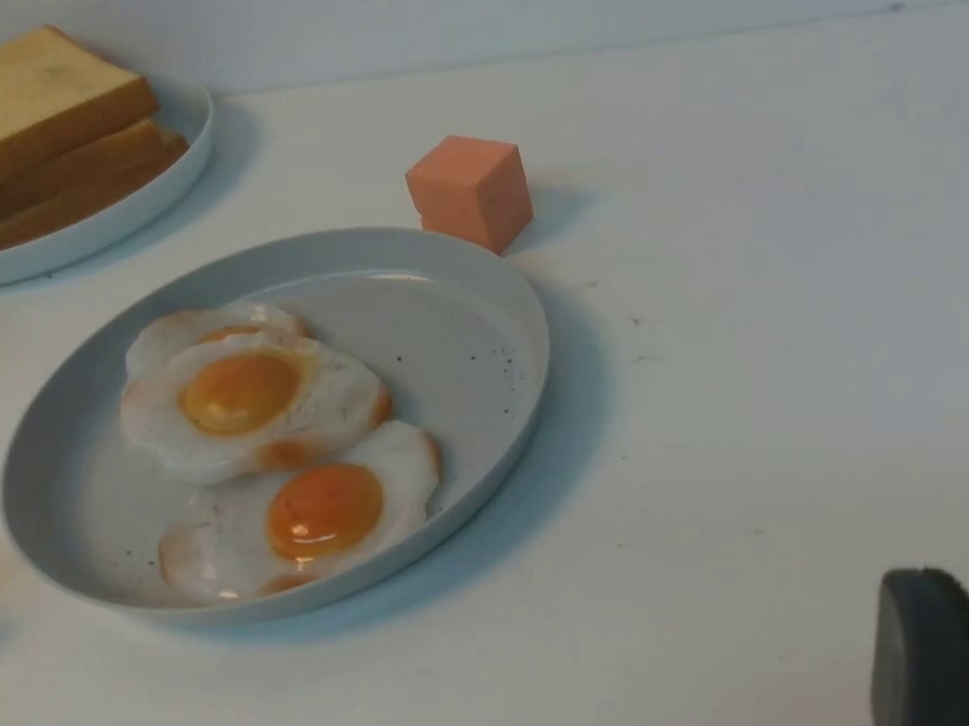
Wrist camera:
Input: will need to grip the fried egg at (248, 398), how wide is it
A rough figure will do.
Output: 9 centimetres
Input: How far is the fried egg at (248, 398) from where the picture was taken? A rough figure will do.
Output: 37 centimetres
